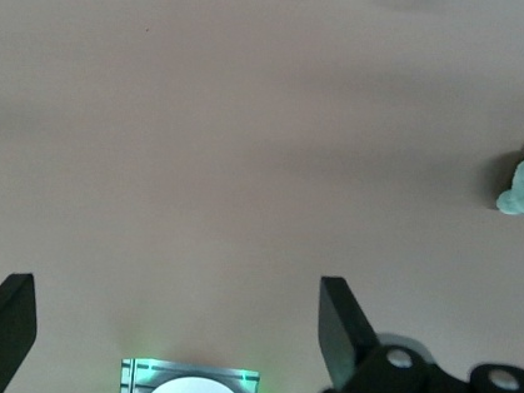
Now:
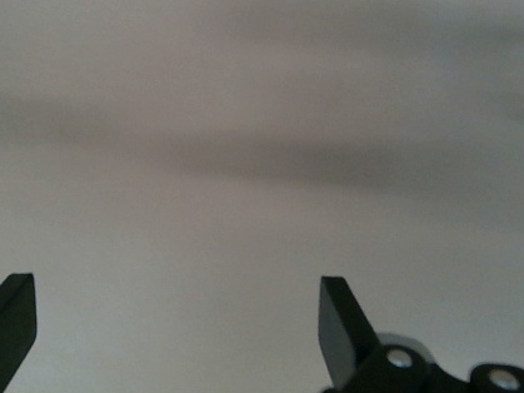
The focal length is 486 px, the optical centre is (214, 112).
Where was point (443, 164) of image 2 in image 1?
[191, 23]
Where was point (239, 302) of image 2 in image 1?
[75, 129]
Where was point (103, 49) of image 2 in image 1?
out of view
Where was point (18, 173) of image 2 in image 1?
out of view
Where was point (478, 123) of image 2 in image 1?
out of view
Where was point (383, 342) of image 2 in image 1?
on the gripper
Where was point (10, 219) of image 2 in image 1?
out of view
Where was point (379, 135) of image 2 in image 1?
[149, 3]
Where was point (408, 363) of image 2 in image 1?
on the gripper
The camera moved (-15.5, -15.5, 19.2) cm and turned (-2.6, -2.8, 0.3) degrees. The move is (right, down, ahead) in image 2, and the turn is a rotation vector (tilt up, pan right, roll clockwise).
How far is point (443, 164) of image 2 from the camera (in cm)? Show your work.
Same point in image 1: (191, 23)
Lens distortion: small
With the camera's turn undone = (191, 23) rotated by (2.6, 2.8, -0.3) degrees = (214, 0)
Parallax in x = 214 − 443 = -229 px
Pixels from centre = 214 − 214 = 0 px
Depth = (focal length × move right − pixels from centre × move ahead) ÷ parallax = (486 × (-15.5) − 0 × 19.2) ÷ (-229) = (-7533 − 0) ÷ (-229) = -7533 ÷ (-229) = 32.9 cm
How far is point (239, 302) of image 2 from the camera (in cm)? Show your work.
Same point in image 1: (75, 129)
Lens distortion: small
With the camera's turn undone = (75, 129) rotated by (2.6, 2.8, -0.3) degrees = (100, 108)
Parallax in y = 108 − 302 = -194 px
Pixels from centre = 108 − 112 = -4 px
Depth = (focal length × move down − pixels from centre × move ahead) ÷ parallax = (486 × (-15.5) − (-4) × 19.2) ÷ (-194) = (-7533 − (-76.8)) ÷ (-194) = -7456.2 ÷ (-194) = 38.4 cm
